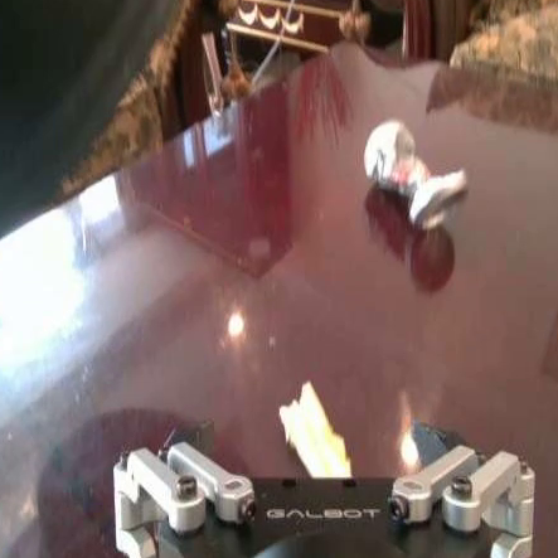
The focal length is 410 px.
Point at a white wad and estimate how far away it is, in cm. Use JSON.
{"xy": [411, 171], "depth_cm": 41.9}
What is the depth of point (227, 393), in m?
0.296
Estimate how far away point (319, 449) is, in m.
0.252
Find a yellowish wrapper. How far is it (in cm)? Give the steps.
Location: (318, 437)
Endpoints: (295, 449), (332, 427)
Size in pixels = √((332 − 295)² + (449 − 427)²) = 43 px
Actual size ≈ 2.6 cm
Distance = focal length × actual size ÷ size in pixels = 410 × 2.6 ÷ 43 = 24.8 cm
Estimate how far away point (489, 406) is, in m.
0.278
